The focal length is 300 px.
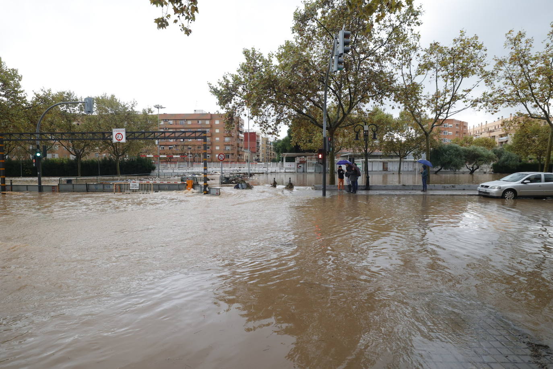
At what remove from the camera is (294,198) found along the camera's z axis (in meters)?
16.3

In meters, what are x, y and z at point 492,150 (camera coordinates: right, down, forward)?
(41.64, -6.62, 57.28)

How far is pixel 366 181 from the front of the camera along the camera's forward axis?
69.9 ft

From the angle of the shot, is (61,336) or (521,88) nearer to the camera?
(61,336)

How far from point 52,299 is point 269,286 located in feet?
9.36

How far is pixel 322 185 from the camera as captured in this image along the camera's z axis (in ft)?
57.9

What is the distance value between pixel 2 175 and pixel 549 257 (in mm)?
28093

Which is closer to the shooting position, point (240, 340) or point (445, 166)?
point (240, 340)

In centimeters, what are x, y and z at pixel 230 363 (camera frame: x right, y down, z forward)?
(-40, 157, 262)

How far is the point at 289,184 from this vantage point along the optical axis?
74.2ft

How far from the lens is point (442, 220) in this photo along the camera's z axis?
945 cm

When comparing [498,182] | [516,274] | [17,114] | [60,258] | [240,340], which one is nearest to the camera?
[240,340]

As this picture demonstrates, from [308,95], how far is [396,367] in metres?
18.9

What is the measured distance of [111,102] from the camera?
39.6 metres

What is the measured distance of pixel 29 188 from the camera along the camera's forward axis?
72.0 ft

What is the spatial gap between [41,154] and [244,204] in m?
17.5

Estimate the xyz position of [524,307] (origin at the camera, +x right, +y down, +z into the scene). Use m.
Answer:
(3.06, 1.53, 3.68)

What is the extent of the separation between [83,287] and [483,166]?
76.6 meters

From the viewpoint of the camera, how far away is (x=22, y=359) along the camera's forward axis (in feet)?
8.86

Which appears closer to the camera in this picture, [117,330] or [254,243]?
[117,330]

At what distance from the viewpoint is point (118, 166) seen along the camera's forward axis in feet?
137

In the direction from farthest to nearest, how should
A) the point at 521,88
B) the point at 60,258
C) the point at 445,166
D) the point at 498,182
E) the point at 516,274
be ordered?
the point at 445,166
the point at 521,88
the point at 498,182
the point at 60,258
the point at 516,274

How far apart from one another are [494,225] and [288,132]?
65.0 metres
